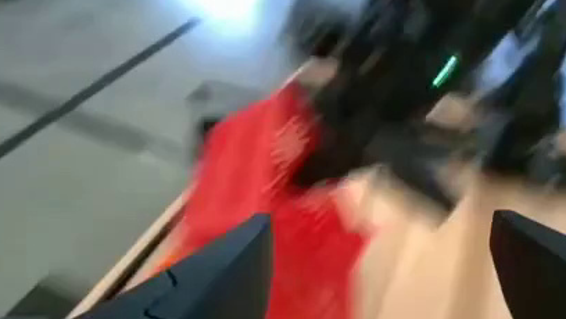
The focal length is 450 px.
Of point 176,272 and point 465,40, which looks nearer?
point 176,272

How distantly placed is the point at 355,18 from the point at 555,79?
399mm

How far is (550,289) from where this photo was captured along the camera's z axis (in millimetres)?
76

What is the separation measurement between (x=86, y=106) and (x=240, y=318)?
2346 millimetres

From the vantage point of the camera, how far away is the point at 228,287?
0.077 metres

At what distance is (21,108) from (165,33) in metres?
0.902

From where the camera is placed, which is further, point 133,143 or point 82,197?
point 133,143

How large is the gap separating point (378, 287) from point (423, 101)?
0.966 feet

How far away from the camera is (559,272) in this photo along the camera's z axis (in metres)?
0.073

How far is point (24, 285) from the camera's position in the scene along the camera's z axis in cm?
151.9

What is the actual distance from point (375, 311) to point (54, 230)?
1.489m

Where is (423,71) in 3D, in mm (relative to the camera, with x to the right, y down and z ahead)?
(87, -54, 266)

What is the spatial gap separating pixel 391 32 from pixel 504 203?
434mm

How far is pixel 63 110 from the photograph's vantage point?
86.92 inches

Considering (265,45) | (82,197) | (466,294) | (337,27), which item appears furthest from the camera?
(265,45)

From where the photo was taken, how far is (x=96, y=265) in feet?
5.116

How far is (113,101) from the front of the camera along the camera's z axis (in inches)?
88.59

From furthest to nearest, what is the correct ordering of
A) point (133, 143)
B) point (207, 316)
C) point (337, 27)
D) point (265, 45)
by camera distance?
1. point (265, 45)
2. point (133, 143)
3. point (337, 27)
4. point (207, 316)

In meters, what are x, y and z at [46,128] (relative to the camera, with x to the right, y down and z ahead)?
(-1.024, -0.138, 2.107)

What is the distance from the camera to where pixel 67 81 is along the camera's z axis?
238.1 centimetres

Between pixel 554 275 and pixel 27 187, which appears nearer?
pixel 554 275

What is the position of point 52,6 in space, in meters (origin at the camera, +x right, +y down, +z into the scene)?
(-1.446, -0.973, 3.026)

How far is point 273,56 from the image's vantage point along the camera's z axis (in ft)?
8.440
